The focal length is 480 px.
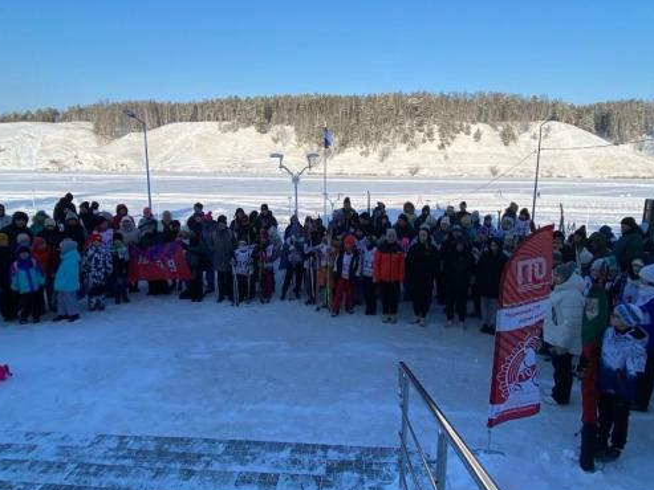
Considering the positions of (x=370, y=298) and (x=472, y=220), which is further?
(x=472, y=220)

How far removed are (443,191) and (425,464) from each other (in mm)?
28782

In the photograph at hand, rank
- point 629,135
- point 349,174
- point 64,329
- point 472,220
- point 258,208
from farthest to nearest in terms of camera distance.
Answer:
point 629,135, point 349,174, point 258,208, point 472,220, point 64,329

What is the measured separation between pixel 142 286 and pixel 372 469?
26.2 feet

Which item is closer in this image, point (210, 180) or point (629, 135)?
point (210, 180)

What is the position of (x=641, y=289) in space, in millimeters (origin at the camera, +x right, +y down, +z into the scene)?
(3586, 504, 5400)

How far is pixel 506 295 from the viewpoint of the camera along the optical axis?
13.5 ft

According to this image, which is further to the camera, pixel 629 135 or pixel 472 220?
pixel 629 135

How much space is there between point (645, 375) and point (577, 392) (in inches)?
31.5

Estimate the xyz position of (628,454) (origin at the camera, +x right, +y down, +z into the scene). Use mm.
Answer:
(2915, 2032, 4629)

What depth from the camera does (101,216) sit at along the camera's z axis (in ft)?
34.3

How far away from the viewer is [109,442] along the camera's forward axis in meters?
4.70

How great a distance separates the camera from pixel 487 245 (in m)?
8.20

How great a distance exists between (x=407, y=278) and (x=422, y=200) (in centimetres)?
1819

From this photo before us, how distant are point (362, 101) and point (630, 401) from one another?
69443mm

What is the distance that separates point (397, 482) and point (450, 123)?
65330 millimetres

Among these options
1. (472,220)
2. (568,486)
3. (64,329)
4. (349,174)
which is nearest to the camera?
(568,486)

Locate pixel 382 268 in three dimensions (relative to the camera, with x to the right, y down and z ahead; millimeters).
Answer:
(954, 392, 8157)

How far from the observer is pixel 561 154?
55.4 m

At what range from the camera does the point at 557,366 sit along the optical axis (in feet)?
18.4

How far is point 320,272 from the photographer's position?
9052 millimetres

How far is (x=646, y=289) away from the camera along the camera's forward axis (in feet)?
17.5

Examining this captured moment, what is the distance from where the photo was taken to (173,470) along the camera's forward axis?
4259 mm
